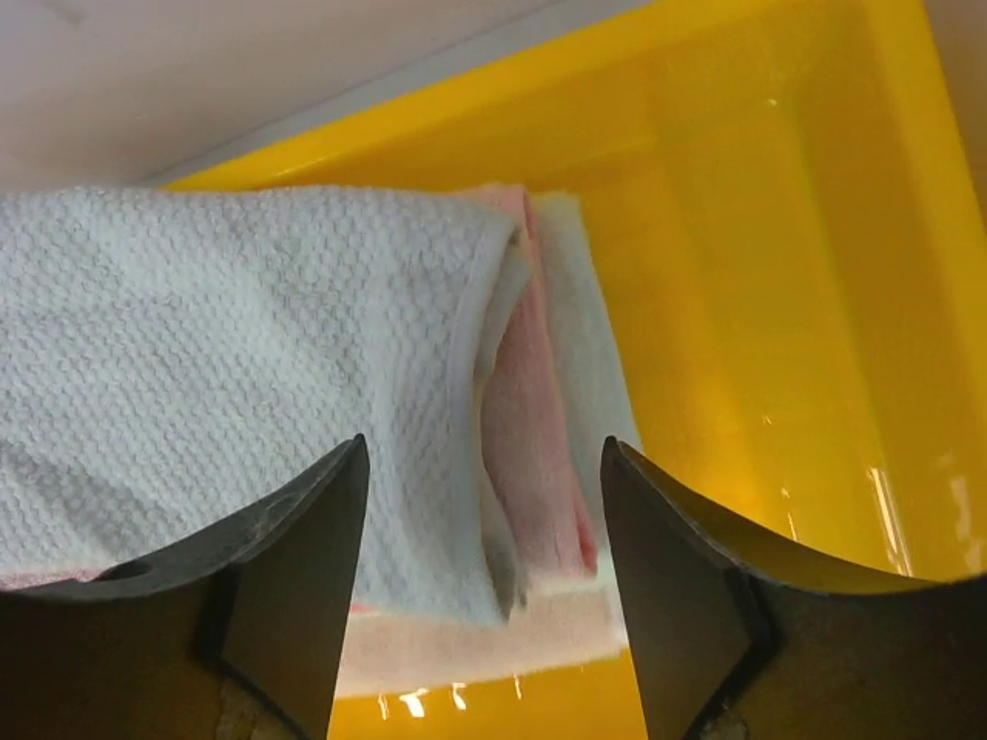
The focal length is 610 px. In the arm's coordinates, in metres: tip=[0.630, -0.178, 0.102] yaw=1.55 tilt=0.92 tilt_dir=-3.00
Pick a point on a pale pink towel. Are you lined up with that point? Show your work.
Pale pink towel: pixel (522, 417)
Going straight down, the gripper lands at: (491, 452)
Offset right in the image ~ 0.006 m
Offset up in the image ~ 0.009 m
Image right, in the arm's axes = (cos(yaw), sin(yaw)) = (cos(1.55), sin(1.55)) = (0.021, 1.000)
Image up, in the arm's axes = (-sin(yaw), cos(yaw)) = (-1.000, 0.021)
Move = offset right * image right + offset up * image up = 0.006 * (0.021, 1.000) + 0.009 * (-1.000, 0.021) = (-0.009, 0.006) m
New position = tip + move = (0.630, -0.178) + (-0.009, 0.006) = (0.621, -0.172) m
Distance to move = sqrt((-0.009)**2 + 0.006**2) = 0.011 m
Lined up (within 0.02 m)? 0.011 < 0.02, so yes
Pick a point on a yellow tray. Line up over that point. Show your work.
Yellow tray: pixel (759, 153)
Going straight down, the gripper lands at: (491, 452)
Offset right in the image ~ 0.081 m
Offset up in the image ~ 0.097 m
Image right, in the arm's axes = (cos(yaw), sin(yaw)) = (cos(1.55), sin(1.55)) = (0.021, 1.000)
Image up, in the arm's axes = (-sin(yaw), cos(yaw)) = (-1.000, 0.021)
Move = offset right * image right + offset up * image up = 0.081 * (0.021, 1.000) + 0.097 * (-1.000, 0.021) = (-0.095, 0.083) m
New position = tip + move = (0.630, -0.178) + (-0.095, 0.083) = (0.535, -0.095) m
Distance to move = sqrt((-0.095)**2 + 0.083**2) = 0.126 m
Lined up to begin with (within 0.02 m)? 0.126 >= 0.02, so no
